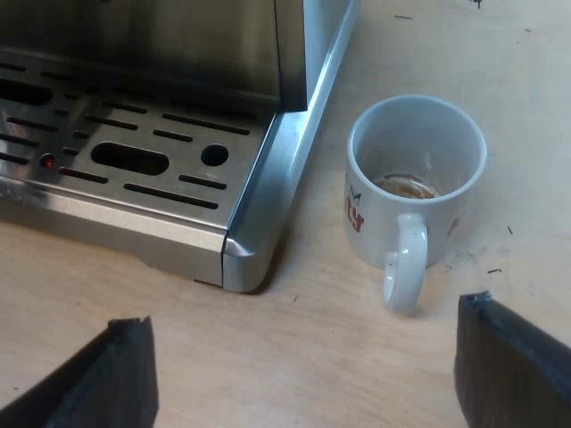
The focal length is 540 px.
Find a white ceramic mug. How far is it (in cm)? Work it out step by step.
Pixel: (409, 135)
Edges: (368, 261), (439, 99)
Size in the image = √((439 - 368)² + (261 - 99)²) = 177 px
Physical size ≈ 11.8 cm
Distance = focal length × physical size / size in the image = 540 × 11.8 / 177 = 36.0 cm
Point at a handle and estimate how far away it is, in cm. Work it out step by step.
Pixel: (405, 267)
Edges: (402, 312), (409, 214)
Size in the image = √((409 - 402)² + (312 - 214)²) = 98 px
Physical size ≈ 6.1 cm
Distance = focal length × physical size / size in the image = 540 × 6.1 / 98 = 33.6 cm
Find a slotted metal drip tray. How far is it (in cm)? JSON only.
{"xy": [155, 146], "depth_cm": 38.2}
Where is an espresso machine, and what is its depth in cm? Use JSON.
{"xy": [159, 120], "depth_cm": 39.4}
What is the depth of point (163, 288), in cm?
38.9
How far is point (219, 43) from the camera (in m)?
0.367
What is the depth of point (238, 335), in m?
0.370
